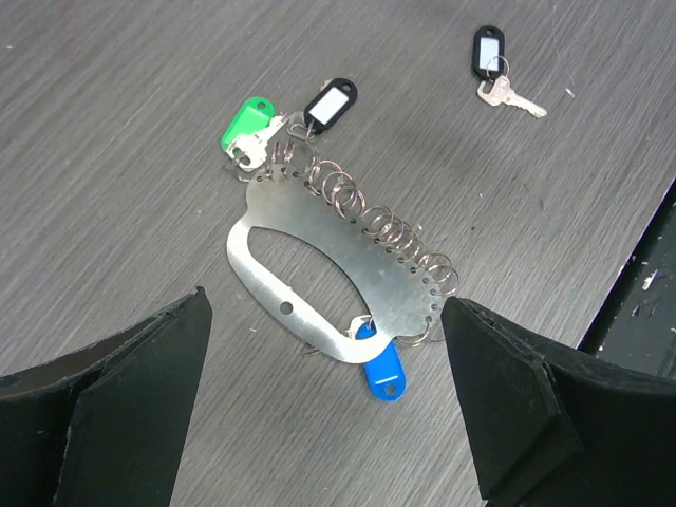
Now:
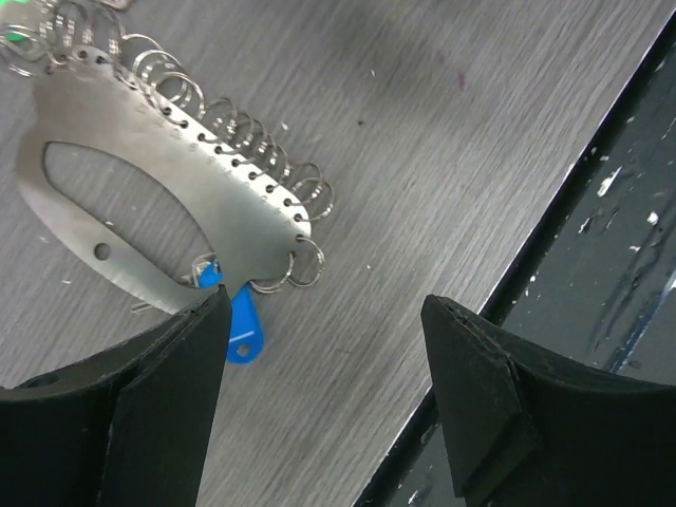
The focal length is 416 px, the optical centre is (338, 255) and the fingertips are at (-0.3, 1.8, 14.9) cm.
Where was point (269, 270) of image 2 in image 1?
[411, 330]
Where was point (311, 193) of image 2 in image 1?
[443, 275]
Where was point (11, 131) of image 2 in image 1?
[225, 218]
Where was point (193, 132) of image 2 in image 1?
[359, 227]
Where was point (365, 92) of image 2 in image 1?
[476, 208]
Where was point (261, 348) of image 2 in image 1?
[403, 389]
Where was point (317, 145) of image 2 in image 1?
[443, 241]
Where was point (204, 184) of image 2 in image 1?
[364, 263]
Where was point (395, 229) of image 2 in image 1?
[498, 305]
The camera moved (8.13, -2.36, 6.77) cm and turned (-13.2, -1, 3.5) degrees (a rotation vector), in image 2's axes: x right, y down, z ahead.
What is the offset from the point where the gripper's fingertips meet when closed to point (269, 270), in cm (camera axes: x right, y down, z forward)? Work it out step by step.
Match in image 1: (411, 330)
Lens distortion: small
With the camera's turn undone = (411, 330) rotated by (13.2, 1, -3.5) degrees = (419, 229)
Parallax in x = 419 − 269 = 150 px
Pixels from centre = 419 − 338 = 81 px
Depth = (focal length × move right − pixels from centre × move ahead) / parallax = (416 × 8.13 − 81 × 6.77) / 150 = (3382.08 − 548.37) / 150 = 2833.71 / 150 = 18.9 cm
Right of the camera = (x − centre x) × depth / focal length = (269 − 338) × 18.9 / 416 = -3.1 cm
Down from the camera = (y − centre y) × depth / focal length = (270 − 255) × 18.9 / 416 = 0.7 cm
From the fingertips = (right, down, depth) − fingertips = (-3.1, 0.7, 18.9) − (-0.3, 1.8, 14.9) = (-2.8, -1.1, 4.0) cm
Between the fingers? no
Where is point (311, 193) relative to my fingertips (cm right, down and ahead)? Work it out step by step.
Match in image 1: (443, 275)
Lens distortion: small
With the camera's turn undone = (443, 275) rotated by (13.2, 1, -3.5) degrees = (451, 171)
Parallax in x = 451 − 311 = 140 px
Pixels from centre = 451 − 338 = 113 px
Depth = (focal length × move right − pixels from centre × move ahead) / parallax = (416 × 8.13 − 113 × 6.77) / 140 = (3382.08 − 765.01) / 140 = 2617.07 / 140 = 18.7 cm
Right of the camera = (x − centre x) × depth / focal length = (311 − 338) × 18.7 / 416 = -1.2 cm
Down from the camera = (y − centre y) × depth / focal length = (193 − 255) × 18.7 / 416 = -2.8 cm
From the fingertips = (right, down, depth) − fingertips = (-1.2, -2.8, 18.7) − (-0.3, 1.8, 14.9) = (-0.9, -4.6, 3.8) cm
Between the fingers? no
